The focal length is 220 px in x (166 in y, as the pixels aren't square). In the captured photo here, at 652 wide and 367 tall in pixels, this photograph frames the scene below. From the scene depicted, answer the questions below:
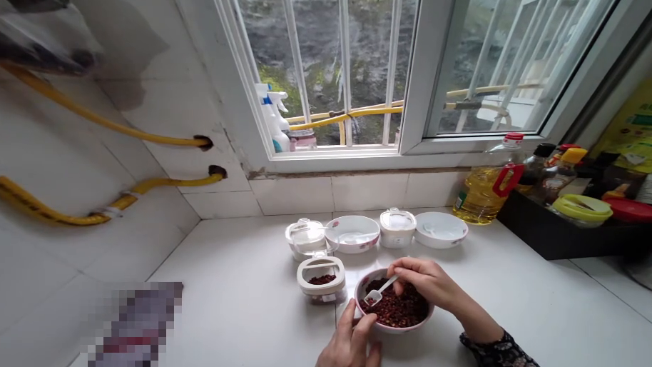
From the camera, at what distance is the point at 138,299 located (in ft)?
1.168

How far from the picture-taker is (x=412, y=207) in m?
0.615

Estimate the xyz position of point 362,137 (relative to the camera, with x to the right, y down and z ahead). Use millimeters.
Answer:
(1280, -2012, 7778)

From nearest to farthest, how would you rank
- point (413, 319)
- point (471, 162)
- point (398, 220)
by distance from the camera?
point (413, 319) → point (398, 220) → point (471, 162)

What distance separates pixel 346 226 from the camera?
1.672ft

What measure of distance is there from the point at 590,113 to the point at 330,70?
349.03 inches

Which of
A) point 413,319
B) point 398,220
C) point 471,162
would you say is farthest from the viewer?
point 471,162

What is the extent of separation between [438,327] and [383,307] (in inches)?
3.33

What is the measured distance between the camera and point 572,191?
16.81 inches

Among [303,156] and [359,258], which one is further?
[303,156]

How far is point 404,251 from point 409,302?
0.184 m

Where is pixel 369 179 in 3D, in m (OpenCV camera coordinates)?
(0.113, -0.012, 0.569)

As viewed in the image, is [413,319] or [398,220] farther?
[398,220]

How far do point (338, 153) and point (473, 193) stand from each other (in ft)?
1.181

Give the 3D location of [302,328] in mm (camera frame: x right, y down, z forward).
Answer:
(-37, 293, 314)

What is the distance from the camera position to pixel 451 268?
1.315ft

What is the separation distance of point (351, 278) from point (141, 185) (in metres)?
0.475

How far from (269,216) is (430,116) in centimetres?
53.6

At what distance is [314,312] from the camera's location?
34.1 cm

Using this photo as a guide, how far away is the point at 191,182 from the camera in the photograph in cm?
56.2

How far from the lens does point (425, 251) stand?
1.488 ft

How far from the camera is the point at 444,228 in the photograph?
19.00 inches
